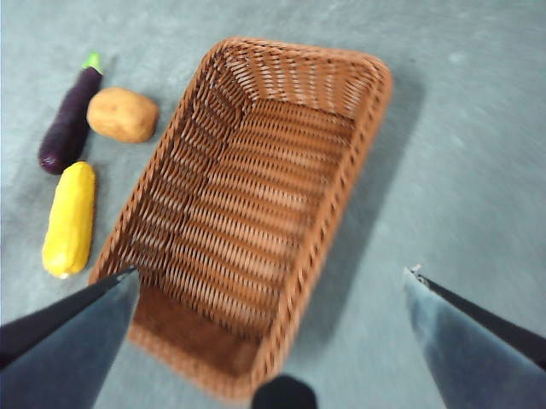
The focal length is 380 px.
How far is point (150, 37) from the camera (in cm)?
51.4
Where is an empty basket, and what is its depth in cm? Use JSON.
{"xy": [257, 196], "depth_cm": 37.4}
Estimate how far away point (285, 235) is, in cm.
35.0
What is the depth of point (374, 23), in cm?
41.2
